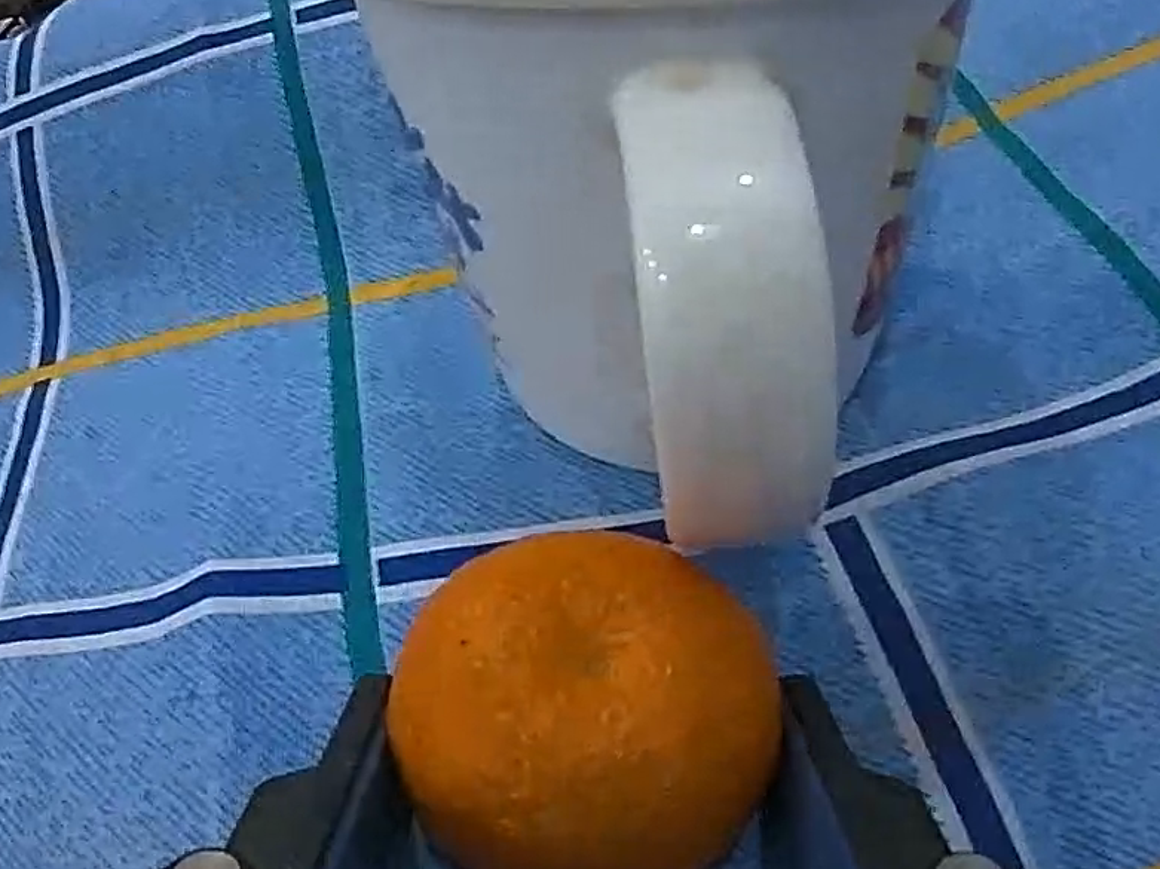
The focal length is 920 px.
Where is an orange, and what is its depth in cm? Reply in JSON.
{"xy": [581, 703], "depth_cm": 9.3}
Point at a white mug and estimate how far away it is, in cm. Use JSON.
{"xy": [663, 33], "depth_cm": 8.6}
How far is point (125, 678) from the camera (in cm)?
13.1
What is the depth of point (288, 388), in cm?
17.7
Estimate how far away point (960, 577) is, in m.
0.13
